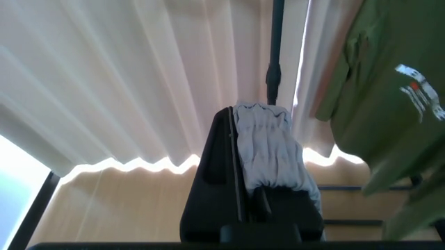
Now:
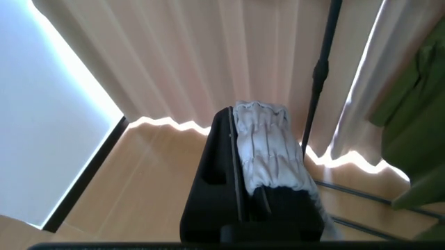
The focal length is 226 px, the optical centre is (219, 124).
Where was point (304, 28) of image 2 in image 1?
[240, 38]
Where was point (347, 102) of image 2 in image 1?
[294, 104]
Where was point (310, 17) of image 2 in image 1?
[244, 26]
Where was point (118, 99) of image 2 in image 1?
[39, 152]
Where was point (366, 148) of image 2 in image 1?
[317, 143]
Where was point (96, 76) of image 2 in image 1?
[1, 130]
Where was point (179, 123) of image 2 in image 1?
[123, 163]
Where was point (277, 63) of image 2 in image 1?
[220, 78]
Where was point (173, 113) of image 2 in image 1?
[114, 153]
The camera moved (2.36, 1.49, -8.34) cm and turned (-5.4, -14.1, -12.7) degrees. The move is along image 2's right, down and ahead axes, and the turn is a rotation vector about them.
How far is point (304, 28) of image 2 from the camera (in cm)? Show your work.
Same point in image 1: (240, 38)
Lens distortion: small
With the camera's turn undone = (240, 38) rotated by (5.4, 14.1, 12.7) degrees = (324, 20)
Shift in x = 324 - 304 = 20 px
Pixels from centre = 324 - 219 = 105 px
Depth = (focal length · move right - pixels from centre · move ahead) / shift = (226 · 2.36 - 105 · (-8.34)) / 20 = (533.36 - (-875.7)) / 20 = 1409.06 / 20 = 70.5 cm
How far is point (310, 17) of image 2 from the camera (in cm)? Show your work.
Same point in image 1: (244, 26)
Lens distortion: small
With the camera's turn undone = (244, 26) rotated by (5.4, 14.1, 12.7) degrees = (332, 7)
Shift in x = 332 - 310 = 22 px
Pixels from centre = 332 - 219 = 113 px
Depth = (focal length · move right - pixels from centre · move ahead) / shift = (226 · 2.36 - 113 · (-8.34)) / 22 = (533.36 - (-942.42)) / 22 = 1475.78 / 22 = 67.1 cm
